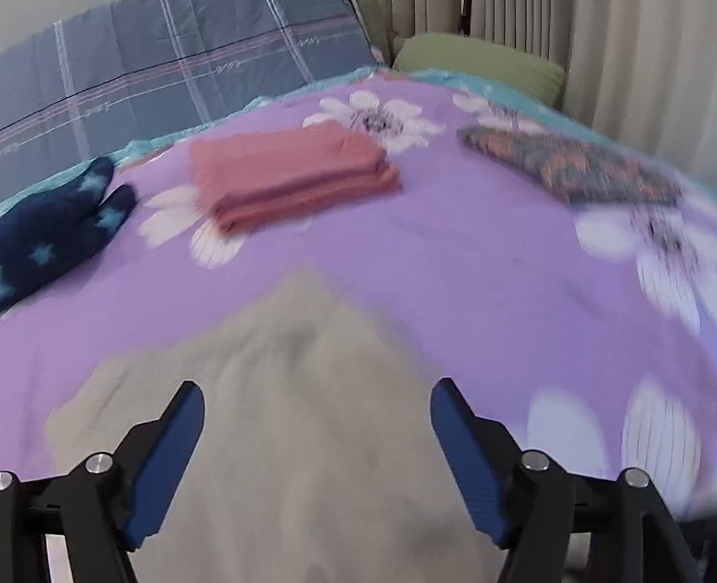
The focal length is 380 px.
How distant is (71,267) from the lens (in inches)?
11.98

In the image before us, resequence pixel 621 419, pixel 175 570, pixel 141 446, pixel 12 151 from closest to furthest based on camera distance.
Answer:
1. pixel 141 446
2. pixel 175 570
3. pixel 621 419
4. pixel 12 151

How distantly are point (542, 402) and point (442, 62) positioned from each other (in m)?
1.035

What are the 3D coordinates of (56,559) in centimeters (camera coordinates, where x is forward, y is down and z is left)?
(12.7, 16.1, 17.0)

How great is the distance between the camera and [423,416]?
0.680ft

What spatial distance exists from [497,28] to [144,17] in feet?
3.350

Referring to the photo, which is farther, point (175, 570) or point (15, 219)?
point (15, 219)

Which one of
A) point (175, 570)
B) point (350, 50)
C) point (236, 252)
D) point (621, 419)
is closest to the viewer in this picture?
point (175, 570)

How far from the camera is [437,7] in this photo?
1043mm

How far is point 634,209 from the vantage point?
13.03 inches

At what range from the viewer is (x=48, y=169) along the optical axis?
61.0 centimetres

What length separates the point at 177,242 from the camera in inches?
13.00

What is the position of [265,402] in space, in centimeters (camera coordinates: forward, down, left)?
(21.7, 6.7, 5.4)

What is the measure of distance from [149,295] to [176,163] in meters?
0.334

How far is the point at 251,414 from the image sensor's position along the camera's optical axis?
0.695 ft

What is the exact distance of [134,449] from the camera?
73mm

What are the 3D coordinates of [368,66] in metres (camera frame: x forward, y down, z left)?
(0.987, -0.660, -0.042)

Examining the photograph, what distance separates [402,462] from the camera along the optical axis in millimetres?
189

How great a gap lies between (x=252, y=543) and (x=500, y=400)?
0.161 m

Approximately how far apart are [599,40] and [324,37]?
2.629ft

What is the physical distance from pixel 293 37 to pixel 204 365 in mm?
1027

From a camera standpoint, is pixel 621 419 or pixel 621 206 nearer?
pixel 621 419

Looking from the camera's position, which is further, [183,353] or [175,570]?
[183,353]
